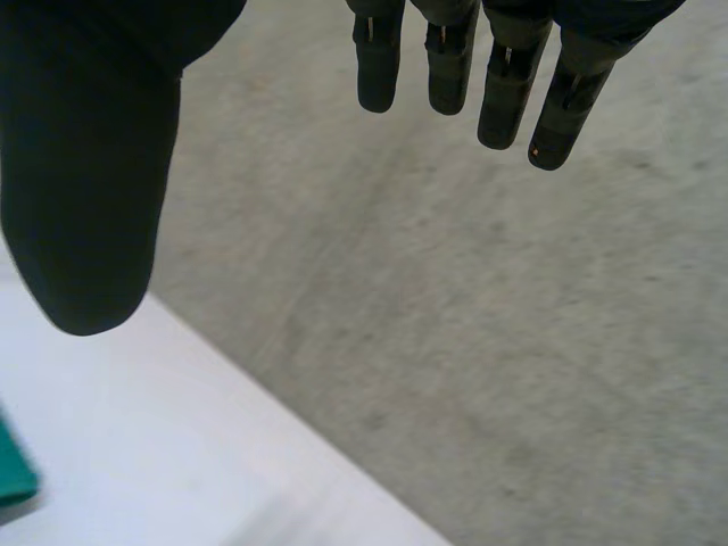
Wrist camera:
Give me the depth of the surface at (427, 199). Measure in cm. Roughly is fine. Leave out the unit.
65
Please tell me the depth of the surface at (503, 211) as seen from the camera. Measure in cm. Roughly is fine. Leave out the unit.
62
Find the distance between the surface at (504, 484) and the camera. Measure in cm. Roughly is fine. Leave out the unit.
60
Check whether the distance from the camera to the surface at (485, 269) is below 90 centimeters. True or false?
True.
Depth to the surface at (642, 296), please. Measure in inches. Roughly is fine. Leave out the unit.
22
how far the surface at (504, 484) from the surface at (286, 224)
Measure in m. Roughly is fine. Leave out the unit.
0.49
